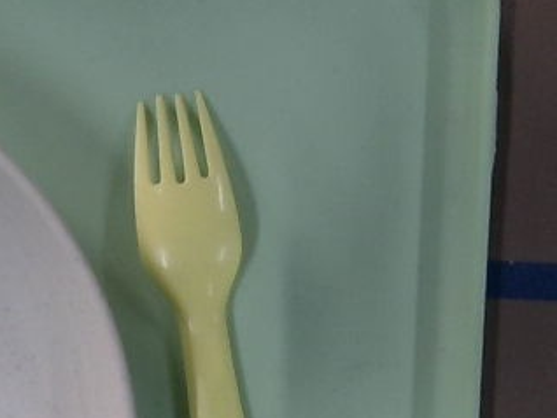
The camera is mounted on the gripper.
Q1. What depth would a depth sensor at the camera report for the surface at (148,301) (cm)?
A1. about 21.6 centimetres

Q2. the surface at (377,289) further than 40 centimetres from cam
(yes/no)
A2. no

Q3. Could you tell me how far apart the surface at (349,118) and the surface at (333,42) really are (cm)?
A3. about 2.0 centimetres

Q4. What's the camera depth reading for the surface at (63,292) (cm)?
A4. about 19.8 centimetres

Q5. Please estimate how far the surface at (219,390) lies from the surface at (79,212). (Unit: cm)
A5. about 6.0 centimetres

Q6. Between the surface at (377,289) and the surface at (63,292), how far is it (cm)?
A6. about 8.1 centimetres

